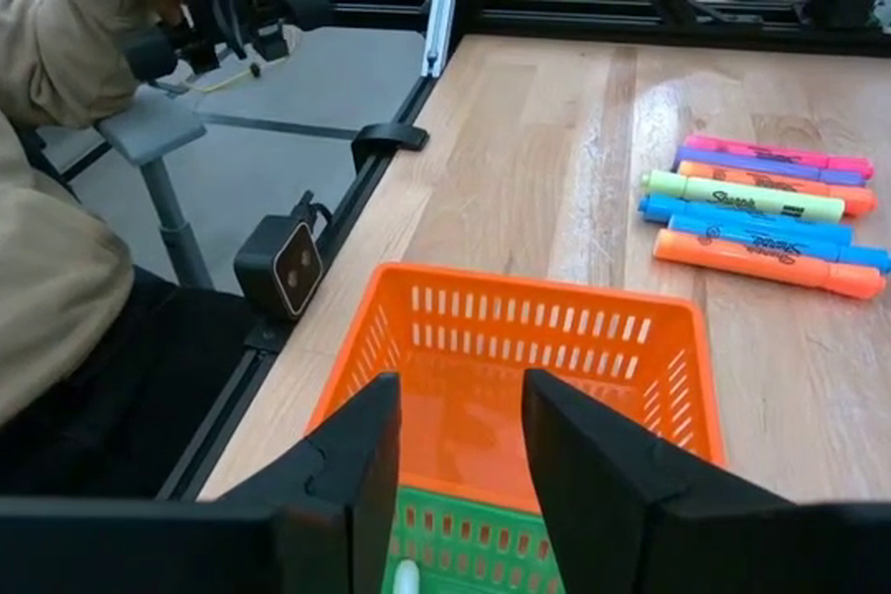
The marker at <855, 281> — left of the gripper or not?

no

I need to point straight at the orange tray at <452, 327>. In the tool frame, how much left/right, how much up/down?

You'd move 1.4 centimetres to the right and 5.7 centimetres down.

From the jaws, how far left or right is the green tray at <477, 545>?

About 1.7 centimetres to the right, I think.

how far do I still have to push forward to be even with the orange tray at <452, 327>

16.2 centimetres in the pointing direction.

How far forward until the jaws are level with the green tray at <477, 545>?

Something like 5.9 centimetres.

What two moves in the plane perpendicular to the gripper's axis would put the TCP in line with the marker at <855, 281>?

The in-plane displacement from the gripper axis to the marker at <855, 281> amounts to 24.4 centimetres to the right and 3.9 centimetres down.

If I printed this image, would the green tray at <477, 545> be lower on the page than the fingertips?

Yes.

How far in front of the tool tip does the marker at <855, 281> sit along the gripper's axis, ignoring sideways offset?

Estimated 18.8 centimetres.

